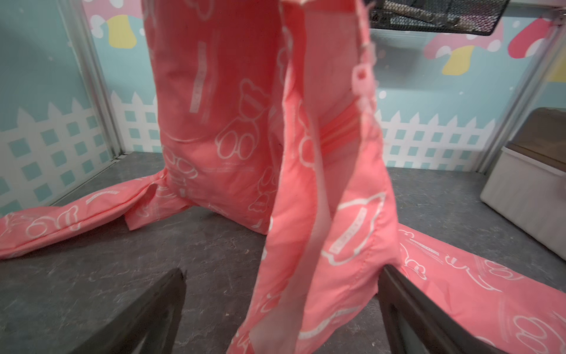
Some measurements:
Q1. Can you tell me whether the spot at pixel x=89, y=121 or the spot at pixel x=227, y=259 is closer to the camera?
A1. The spot at pixel x=227, y=259

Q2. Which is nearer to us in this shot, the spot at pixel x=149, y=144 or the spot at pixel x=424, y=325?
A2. The spot at pixel x=424, y=325

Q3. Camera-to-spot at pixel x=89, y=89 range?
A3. 54.1 cm

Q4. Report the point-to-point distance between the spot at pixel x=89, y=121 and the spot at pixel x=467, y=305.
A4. 88.6 cm

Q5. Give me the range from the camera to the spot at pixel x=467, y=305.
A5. 26.8 cm

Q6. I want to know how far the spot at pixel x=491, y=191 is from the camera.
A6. 47.2 cm

